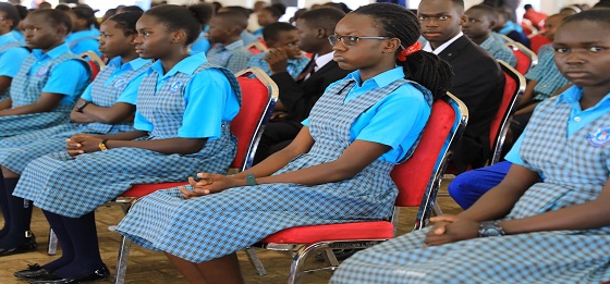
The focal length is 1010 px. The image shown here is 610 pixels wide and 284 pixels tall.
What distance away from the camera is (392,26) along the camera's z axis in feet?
10.1

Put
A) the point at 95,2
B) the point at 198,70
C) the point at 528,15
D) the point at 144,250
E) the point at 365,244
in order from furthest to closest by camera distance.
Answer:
1. the point at 95,2
2. the point at 528,15
3. the point at 144,250
4. the point at 198,70
5. the point at 365,244

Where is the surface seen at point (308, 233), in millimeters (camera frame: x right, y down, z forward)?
(11, 256, 2840)

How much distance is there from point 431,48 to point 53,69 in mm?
1789

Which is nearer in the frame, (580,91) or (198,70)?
(580,91)

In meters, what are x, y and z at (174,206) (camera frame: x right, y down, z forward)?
(-0.37, 0.18, 2.84)

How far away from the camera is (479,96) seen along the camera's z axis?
4.13m

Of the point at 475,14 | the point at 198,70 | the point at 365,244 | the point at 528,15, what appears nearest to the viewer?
the point at 365,244

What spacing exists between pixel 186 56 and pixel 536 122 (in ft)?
5.72

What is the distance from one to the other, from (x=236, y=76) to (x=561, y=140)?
188 centimetres

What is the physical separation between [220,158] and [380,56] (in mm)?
974

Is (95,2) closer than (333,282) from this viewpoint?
No

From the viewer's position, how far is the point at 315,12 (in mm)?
4814

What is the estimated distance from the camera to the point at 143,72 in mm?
4209

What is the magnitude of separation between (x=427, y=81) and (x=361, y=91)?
0.21m

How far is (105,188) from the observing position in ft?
11.9

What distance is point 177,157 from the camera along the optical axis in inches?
145

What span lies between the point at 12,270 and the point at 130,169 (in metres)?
0.78

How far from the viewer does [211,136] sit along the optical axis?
367cm

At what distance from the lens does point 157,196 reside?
3017 millimetres

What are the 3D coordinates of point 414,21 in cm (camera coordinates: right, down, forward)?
(34, -38, 316)

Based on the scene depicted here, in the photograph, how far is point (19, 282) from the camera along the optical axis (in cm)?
382
